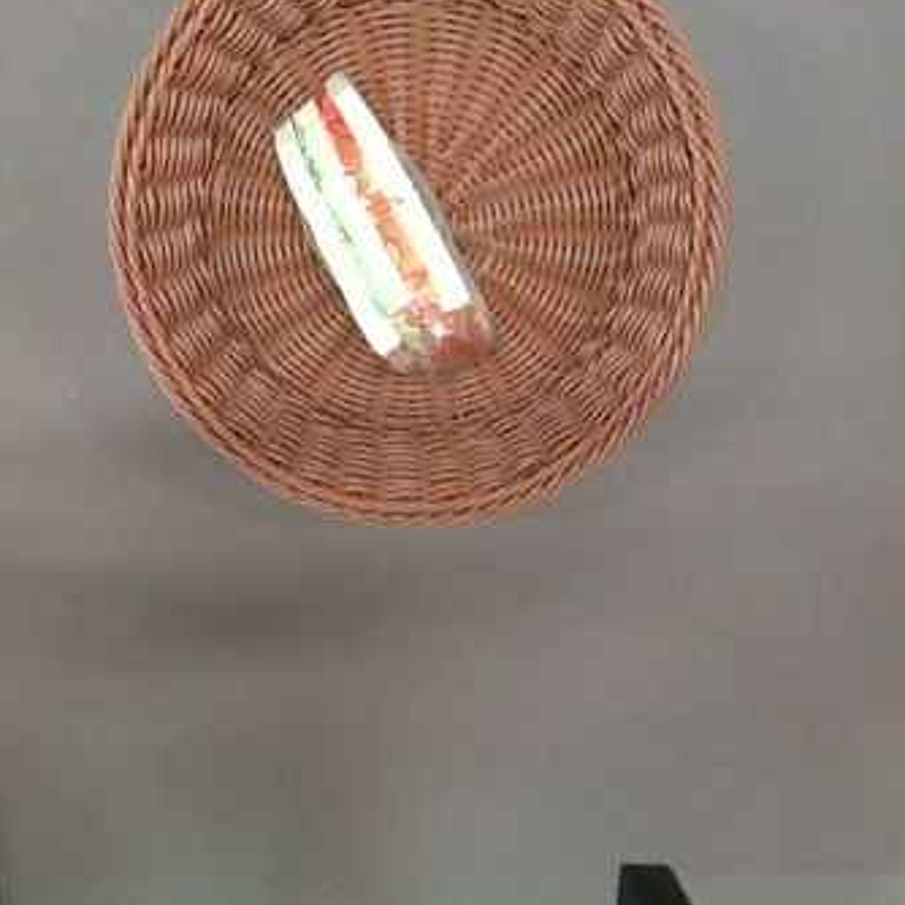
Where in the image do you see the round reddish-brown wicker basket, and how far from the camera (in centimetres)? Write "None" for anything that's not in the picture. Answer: (602, 312), 54.6 centimeters
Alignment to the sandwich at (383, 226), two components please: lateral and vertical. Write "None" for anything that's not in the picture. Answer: right: 0.9 centimeters, then up: 13.8 centimeters
